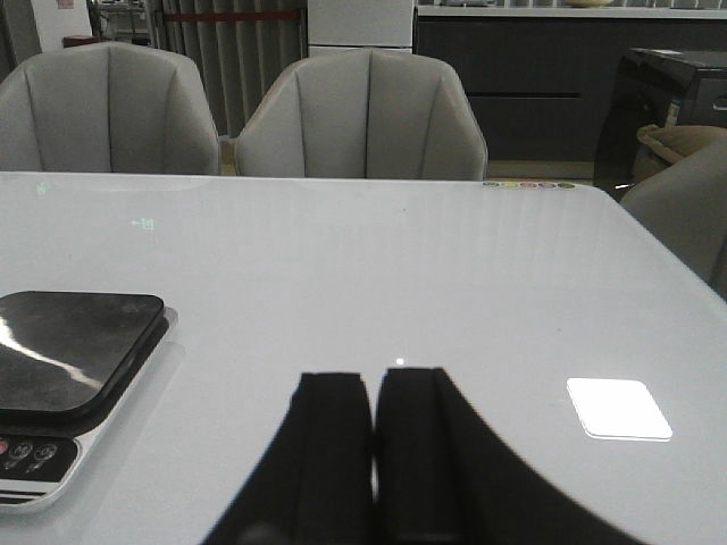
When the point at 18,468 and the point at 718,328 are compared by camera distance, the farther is the point at 718,328.
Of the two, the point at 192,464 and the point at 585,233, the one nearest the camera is the point at 192,464.
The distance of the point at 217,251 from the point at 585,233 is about 44.4 centimetres.
